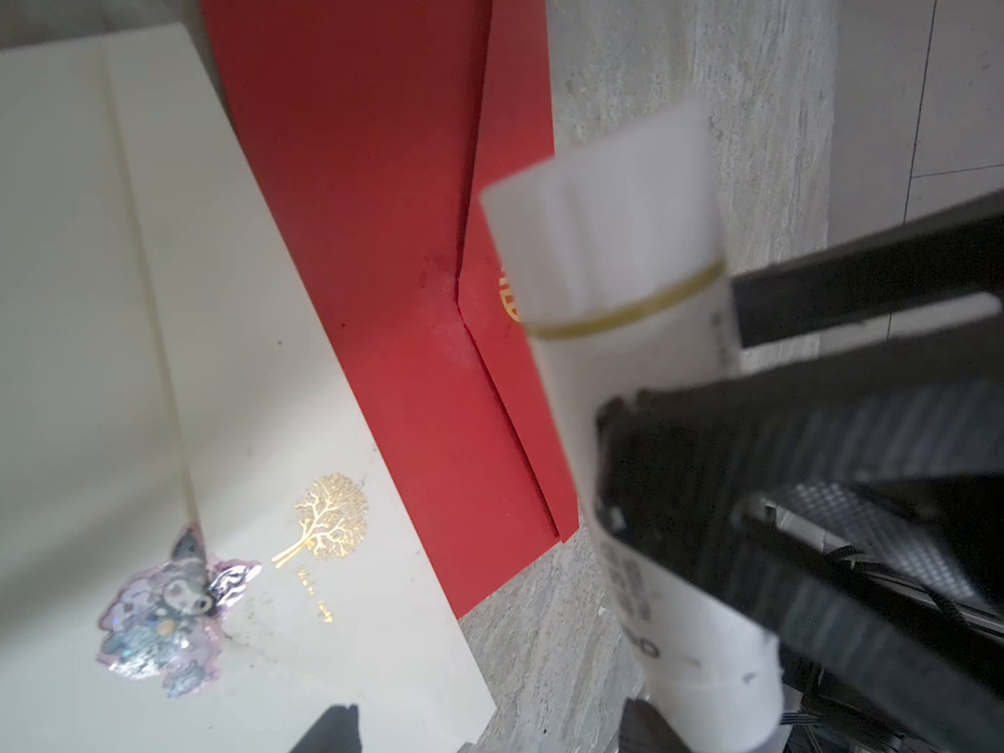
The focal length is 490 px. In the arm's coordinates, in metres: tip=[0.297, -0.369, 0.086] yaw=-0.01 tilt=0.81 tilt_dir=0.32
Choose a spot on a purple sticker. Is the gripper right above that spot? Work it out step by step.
Purple sticker: at (164, 616)
Where the gripper would land: (320, 597)
Offset right in the image: about -0.037 m
Offset up in the image: about 0.009 m (measured in the arm's xy plane; from this camera angle, the point appears below the landing spot)
Image right, in the arm's axes = (cos(yaw), sin(yaw)) = (cos(-0.01), sin(-0.01)) = (1.000, -0.010)
Image up, in the arm's axes = (-sin(yaw), cos(yaw)) = (0.010, 1.000)
Move = offset right * image right + offset up * image up = -0.037 * (1.000, -0.010) + 0.009 * (0.010, 1.000) = (-0.037, 0.009) m
Target = tip + move = (0.297, -0.369) + (-0.037, 0.009) = (0.260, -0.360) m
Distance to move = sqrt((-0.037)^2 + 0.009^2) = 0.038 m
Lined up (within 0.02 m)? 0.038 >= 0.02, so no
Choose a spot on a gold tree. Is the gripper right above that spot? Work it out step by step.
Gold tree: at (333, 508)
Where the gripper would land: (320, 597)
Offset right in the image: about 0.005 m
Offset up in the image: about 0.024 m
Image right, in the arm's axes = (cos(yaw), sin(yaw)) = (cos(-0.01), sin(-0.01)) = (1.000, -0.010)
Image up, in the arm's axes = (-sin(yaw), cos(yaw)) = (0.010, 1.000)
Move = offset right * image right + offset up * image up = 0.005 * (1.000, -0.010) + 0.024 * (0.010, 1.000) = (0.005, 0.024) m
Target = tip + move = (0.297, -0.369) + (0.005, 0.024) = (0.302, -0.345) m
Distance to move = sqrt(0.005^2 + 0.024^2) = 0.025 m
Lined up (within 0.02 m)? 0.025 >= 0.02, so no
